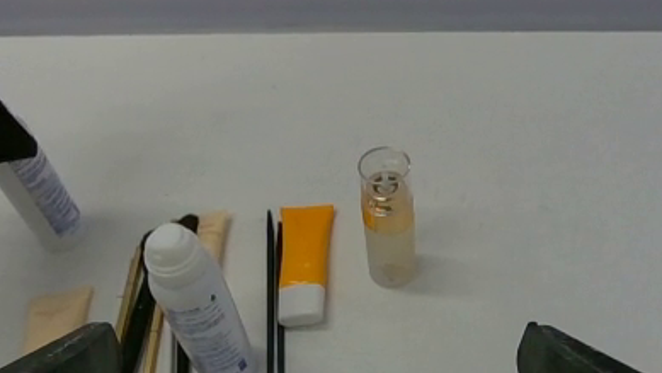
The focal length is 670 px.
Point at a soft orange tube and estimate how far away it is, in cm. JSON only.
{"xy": [307, 225], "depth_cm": 54.7}
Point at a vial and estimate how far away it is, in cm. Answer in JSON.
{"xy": [382, 167], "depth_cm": 44.1}
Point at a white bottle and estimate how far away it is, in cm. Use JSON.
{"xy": [189, 286], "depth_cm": 38.1}
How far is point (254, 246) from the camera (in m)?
0.555
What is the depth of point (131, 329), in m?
0.510
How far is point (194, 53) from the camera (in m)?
0.733
